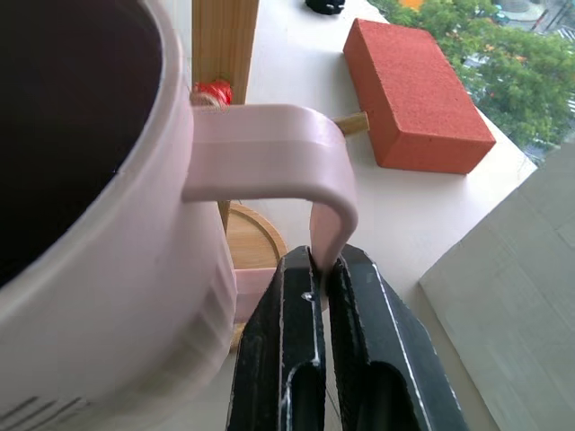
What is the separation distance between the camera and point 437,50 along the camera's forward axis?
44.2 centimetres

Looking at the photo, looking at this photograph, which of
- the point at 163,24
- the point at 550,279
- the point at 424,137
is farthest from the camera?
the point at 424,137

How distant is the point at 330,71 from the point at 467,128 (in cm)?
20.3

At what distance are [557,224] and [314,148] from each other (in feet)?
0.60

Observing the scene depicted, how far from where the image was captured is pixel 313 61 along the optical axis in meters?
0.48

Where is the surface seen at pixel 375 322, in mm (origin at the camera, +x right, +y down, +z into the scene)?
(17, 19, 62)

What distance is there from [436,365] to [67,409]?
0.206 feet

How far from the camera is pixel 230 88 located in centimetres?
12.2

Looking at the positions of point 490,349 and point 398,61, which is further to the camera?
point 398,61

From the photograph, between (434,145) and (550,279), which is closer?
(550,279)

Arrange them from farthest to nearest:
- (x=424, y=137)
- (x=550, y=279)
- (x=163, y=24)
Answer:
(x=424, y=137) → (x=550, y=279) → (x=163, y=24)

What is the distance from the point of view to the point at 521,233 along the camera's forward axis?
19.9 cm

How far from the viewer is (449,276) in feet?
0.82

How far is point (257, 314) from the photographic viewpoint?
2.76 inches

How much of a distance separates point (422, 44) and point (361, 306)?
476 millimetres

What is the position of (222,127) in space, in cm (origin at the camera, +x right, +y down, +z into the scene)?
(-1.0, -1.5, 6.1)

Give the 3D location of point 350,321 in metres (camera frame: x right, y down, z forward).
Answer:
(0.013, 0.019, 0.064)

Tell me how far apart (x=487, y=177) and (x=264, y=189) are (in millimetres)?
419

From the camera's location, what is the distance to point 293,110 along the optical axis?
2.61 inches

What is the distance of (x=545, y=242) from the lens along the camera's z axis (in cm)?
18.6

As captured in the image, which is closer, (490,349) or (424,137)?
(490,349)

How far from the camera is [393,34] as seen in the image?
1.463 feet

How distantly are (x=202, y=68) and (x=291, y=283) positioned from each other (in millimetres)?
84
